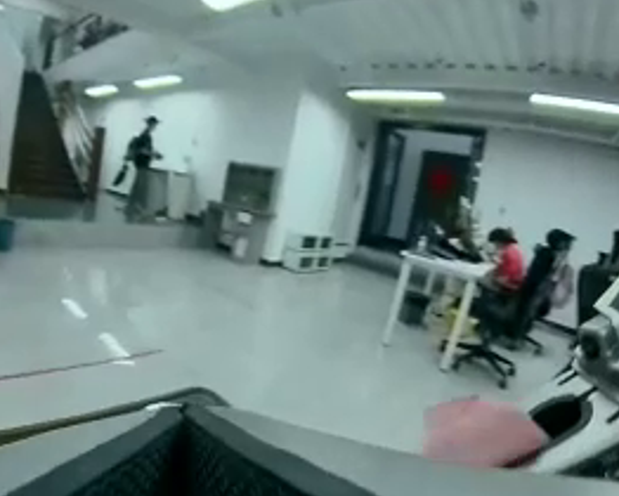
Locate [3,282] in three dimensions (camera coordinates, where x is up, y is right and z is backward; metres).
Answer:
(-0.283, -2.142, -1.918)

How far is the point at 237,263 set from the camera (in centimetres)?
445.2

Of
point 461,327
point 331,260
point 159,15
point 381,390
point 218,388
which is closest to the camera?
point 218,388

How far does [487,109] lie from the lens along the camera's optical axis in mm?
4843

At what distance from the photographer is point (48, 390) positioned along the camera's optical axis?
3.886 ft

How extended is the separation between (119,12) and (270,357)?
11.973 ft

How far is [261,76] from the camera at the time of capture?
4.563 meters

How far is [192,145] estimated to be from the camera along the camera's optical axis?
5.114 m

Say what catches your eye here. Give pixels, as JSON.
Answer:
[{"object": "cloth", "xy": [487, 428]}]

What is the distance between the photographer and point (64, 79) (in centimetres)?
444.1

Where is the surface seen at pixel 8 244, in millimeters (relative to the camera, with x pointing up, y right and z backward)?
(8, -2711, -2485)

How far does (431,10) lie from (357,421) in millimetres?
3324

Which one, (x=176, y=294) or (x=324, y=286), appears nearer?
(x=176, y=294)

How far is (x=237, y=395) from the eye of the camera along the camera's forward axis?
1.713 meters

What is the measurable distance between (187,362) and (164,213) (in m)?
3.562

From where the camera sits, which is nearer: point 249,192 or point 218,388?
point 218,388

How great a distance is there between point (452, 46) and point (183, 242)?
3935 millimetres

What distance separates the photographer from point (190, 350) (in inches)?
78.29
